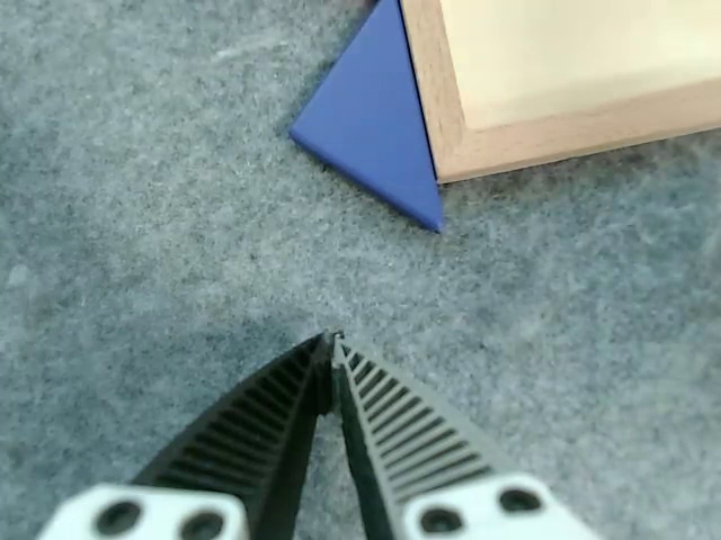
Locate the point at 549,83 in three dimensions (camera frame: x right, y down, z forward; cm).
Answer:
(4.9, -4.8, 13.2)

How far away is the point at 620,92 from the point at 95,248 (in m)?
0.145

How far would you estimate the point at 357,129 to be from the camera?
0.128 meters

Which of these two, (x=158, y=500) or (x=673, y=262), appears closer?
(x=158, y=500)

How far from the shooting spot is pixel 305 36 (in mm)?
140

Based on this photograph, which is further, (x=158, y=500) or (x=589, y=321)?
(x=589, y=321)

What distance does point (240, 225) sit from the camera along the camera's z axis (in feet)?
0.452

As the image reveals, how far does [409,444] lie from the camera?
86 millimetres

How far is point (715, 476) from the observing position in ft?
0.400

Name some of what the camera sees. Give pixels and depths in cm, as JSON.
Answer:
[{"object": "dark blue triangle", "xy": [372, 118], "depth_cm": 12.8}]

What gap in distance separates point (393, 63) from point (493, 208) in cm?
4.5

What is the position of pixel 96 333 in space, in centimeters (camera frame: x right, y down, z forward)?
(-7.2, 1.7, 13.9)

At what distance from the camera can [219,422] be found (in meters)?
0.094

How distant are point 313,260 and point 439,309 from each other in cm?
3.6

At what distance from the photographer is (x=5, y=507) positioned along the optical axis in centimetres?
13.7

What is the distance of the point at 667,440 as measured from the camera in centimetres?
12.3
